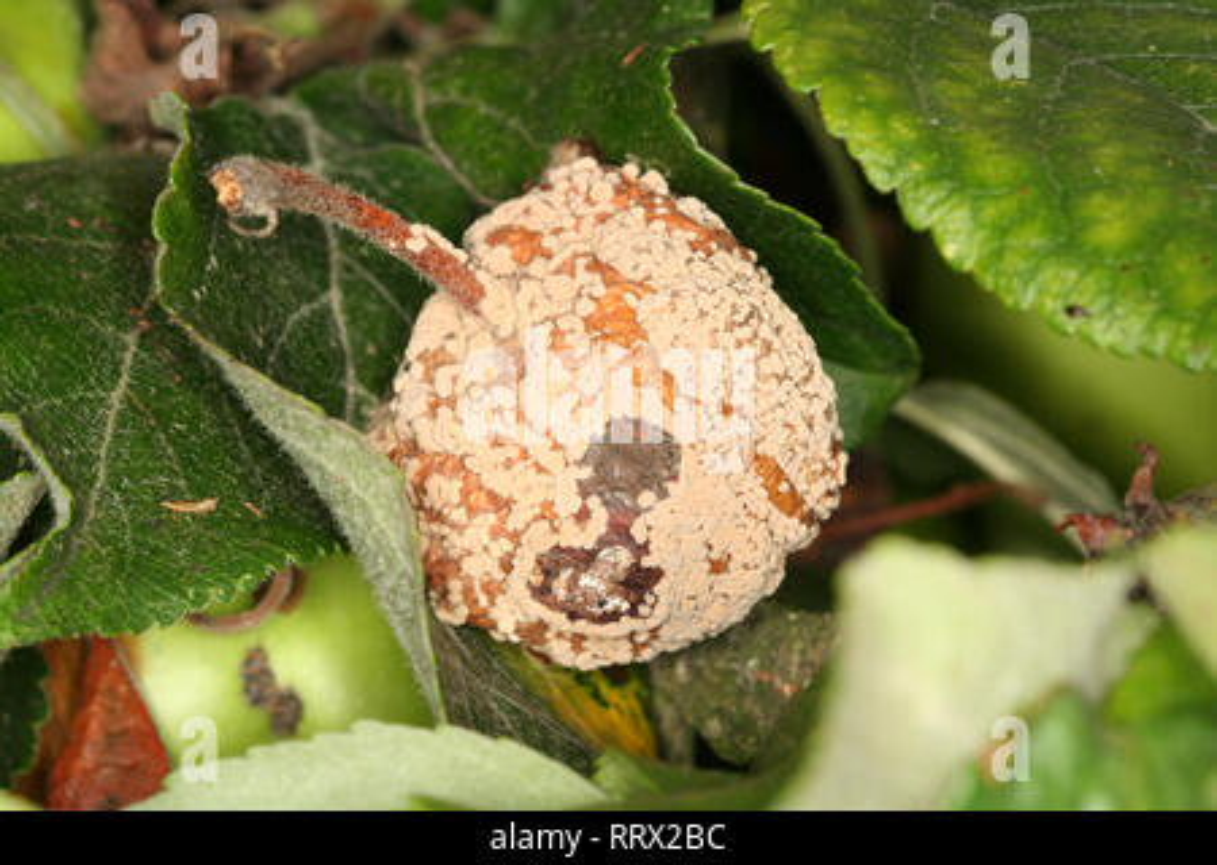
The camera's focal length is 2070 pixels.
approx. length of the apple stem at pixel <342, 212> - 1 inch
distance from the green leaf at pixel <379, 777> to the apple stem at pixel <342, 212> - 2 inches
camera range to the green leaf at pixel <379, 777> - 7 inches
